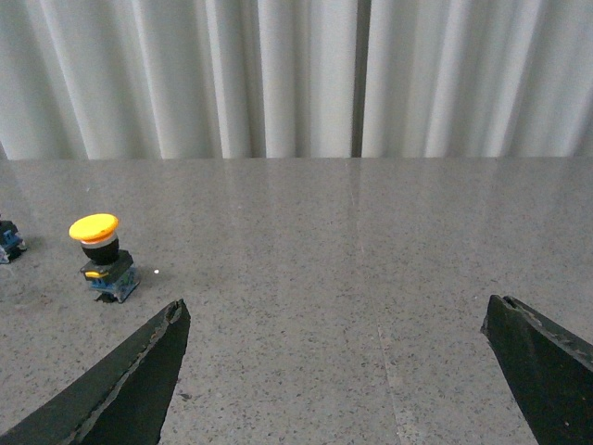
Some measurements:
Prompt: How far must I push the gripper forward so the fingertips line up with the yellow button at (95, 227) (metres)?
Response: 0.195 metres.

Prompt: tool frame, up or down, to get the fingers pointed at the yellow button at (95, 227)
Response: Down.

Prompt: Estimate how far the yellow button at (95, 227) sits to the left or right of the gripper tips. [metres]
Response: Left 0.180 metres.

